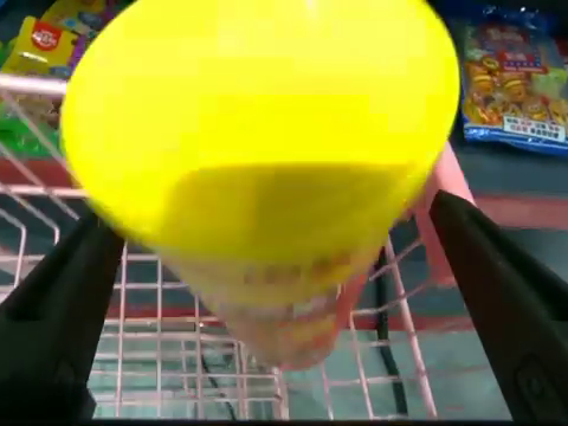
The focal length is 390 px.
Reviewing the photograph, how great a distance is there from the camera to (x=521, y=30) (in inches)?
21.64

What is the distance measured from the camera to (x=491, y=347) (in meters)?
0.10

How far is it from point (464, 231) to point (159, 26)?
94mm

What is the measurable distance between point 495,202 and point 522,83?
166 mm

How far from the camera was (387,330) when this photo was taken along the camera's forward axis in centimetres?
85.9

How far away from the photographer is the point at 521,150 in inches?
19.00

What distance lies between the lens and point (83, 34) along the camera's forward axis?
17.52 inches

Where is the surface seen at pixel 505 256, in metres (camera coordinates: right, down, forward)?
(0.056, 0.011, 0.101)

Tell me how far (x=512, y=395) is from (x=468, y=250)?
0.04 m

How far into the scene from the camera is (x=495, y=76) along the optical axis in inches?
19.56

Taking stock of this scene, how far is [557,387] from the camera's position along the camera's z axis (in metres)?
0.08

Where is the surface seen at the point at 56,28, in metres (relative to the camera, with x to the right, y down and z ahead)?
(-0.270, -0.218, 0.438)

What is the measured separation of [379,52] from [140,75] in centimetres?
4.4

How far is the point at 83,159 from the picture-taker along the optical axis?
69 mm

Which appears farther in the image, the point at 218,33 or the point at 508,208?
the point at 508,208

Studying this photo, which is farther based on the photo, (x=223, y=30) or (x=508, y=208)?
(x=508, y=208)

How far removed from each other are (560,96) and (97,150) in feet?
1.93

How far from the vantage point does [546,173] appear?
18.72 inches

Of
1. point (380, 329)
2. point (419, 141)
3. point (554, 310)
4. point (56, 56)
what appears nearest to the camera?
point (419, 141)

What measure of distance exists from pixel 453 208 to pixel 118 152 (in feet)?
0.31

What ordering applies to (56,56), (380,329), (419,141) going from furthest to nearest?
1. (380,329)
2. (56,56)
3. (419,141)

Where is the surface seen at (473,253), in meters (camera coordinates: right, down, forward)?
(0.051, 0.011, 0.107)
